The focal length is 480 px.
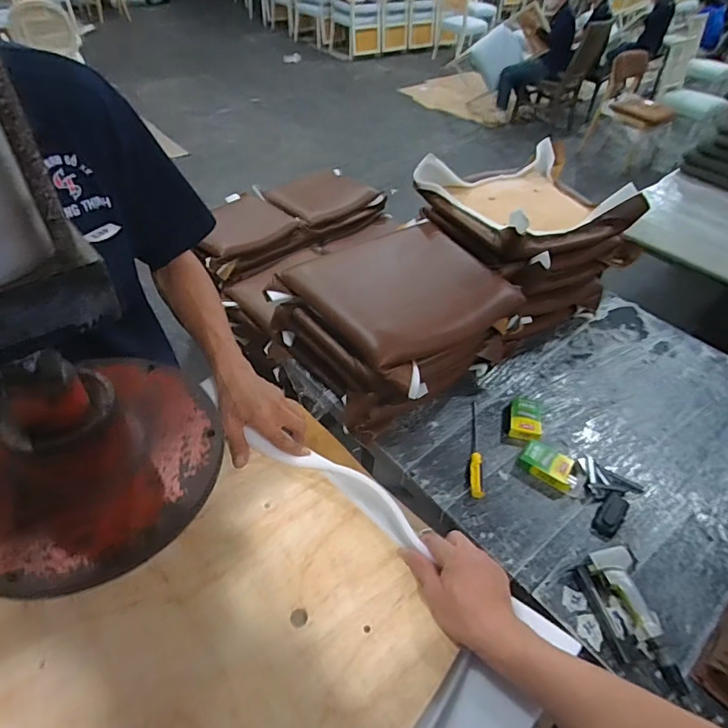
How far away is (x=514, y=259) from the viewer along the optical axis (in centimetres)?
125.1

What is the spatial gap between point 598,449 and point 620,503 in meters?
0.146

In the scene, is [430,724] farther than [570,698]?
Yes

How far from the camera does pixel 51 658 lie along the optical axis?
479 millimetres

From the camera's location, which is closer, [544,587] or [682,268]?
[544,587]

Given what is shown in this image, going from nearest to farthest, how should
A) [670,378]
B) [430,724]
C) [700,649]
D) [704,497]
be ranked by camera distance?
[430,724]
[700,649]
[704,497]
[670,378]

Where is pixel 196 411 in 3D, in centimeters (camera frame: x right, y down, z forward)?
(-10.2, 2.9, 28.9)

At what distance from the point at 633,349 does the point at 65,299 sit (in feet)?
5.162

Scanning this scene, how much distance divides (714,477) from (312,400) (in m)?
1.014

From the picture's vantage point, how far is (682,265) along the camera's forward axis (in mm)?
2384

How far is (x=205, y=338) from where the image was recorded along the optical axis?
691 millimetres

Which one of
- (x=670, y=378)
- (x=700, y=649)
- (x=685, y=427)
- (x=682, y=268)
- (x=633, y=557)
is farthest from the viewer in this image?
(x=682, y=268)

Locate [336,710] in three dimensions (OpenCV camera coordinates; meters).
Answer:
(-0.027, 0.336, 0.462)

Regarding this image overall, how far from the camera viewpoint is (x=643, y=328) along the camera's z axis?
1.515 m

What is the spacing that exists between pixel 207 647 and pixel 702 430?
1.269 meters

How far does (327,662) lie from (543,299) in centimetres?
119.2

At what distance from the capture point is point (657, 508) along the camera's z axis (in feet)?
3.532

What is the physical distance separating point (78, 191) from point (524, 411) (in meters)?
1.054

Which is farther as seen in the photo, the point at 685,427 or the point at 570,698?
the point at 685,427

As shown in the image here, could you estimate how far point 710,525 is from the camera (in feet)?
3.432

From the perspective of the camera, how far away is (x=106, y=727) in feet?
1.456

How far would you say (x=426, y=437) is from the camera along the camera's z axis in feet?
3.873

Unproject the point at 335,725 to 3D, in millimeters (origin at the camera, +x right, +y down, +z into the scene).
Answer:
(-27, 344, 453)
